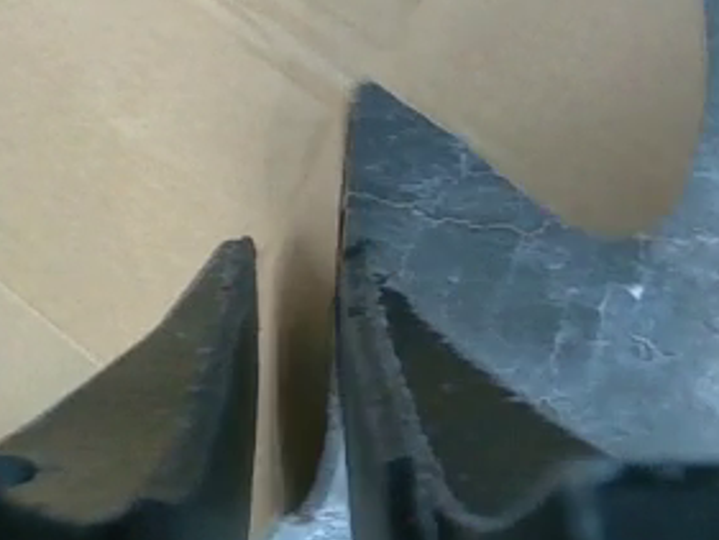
Taking depth into account, the point at (630, 26) and the point at (410, 177) are 11.0 cm apart.
The direct distance between the point at (241, 264) and the point at (431, 420) works out to 5.0 cm.
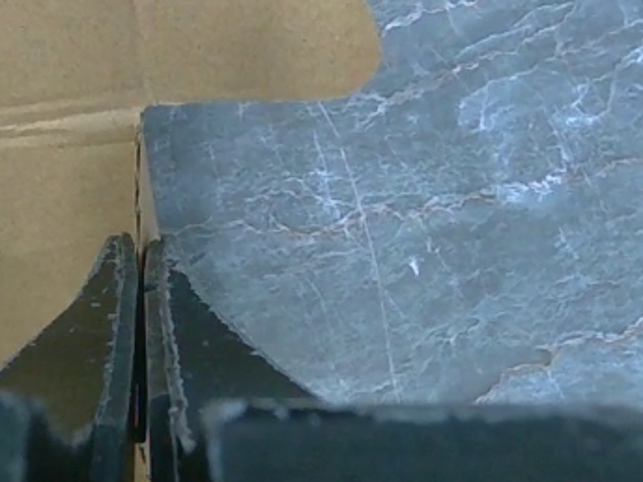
Taking depth into account, the point at (137, 230) and the point at (453, 212) are 12.3 cm apart.
The direct distance between the point at (447, 314) and the point at (40, 172) works out to 13.8 cm.
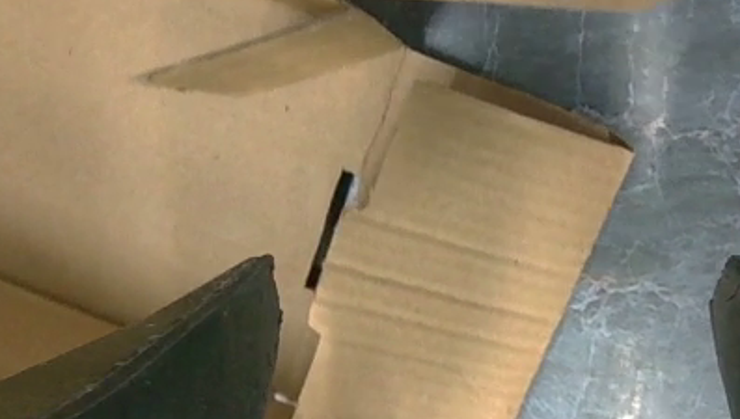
Taking depth into account, the point at (209, 181) and the point at (383, 237) are 4.7 cm apart.
The direct distance between the point at (530, 280) and the point at (593, 343) works out to 3.3 cm.
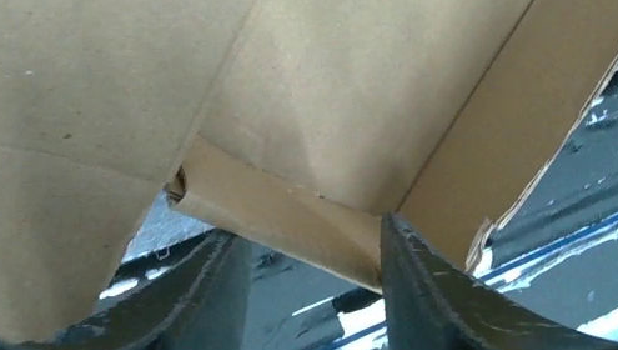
Taking depth into account, the point at (267, 338) and the point at (438, 116) are 10.3 cm apart.
The direct distance between the point at (295, 110) and the point at (216, 174) works out to 3.9 cm.
